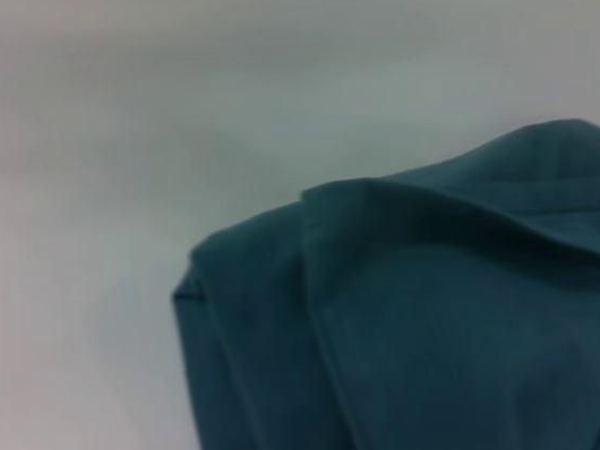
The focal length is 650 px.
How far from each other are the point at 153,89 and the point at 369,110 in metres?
0.112

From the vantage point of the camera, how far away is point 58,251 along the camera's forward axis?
10.75 inches

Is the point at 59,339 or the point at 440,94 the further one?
the point at 440,94

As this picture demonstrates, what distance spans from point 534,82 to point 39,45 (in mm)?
270

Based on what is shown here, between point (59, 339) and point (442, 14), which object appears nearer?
point (59, 339)

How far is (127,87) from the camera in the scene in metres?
0.314

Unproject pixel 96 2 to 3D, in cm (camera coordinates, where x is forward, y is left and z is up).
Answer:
(33.0, 10.2, 11.2)

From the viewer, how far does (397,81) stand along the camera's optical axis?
35.7cm

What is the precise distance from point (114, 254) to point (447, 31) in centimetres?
23.4

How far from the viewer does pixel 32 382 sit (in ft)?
0.821

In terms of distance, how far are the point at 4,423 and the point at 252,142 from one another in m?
0.160

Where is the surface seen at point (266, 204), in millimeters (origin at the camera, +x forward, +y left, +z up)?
(306, 16, 10)

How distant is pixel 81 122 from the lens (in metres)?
0.300

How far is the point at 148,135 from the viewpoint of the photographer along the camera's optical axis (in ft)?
1.002

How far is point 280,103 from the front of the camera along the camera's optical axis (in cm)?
33.1

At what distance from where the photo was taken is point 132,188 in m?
0.292
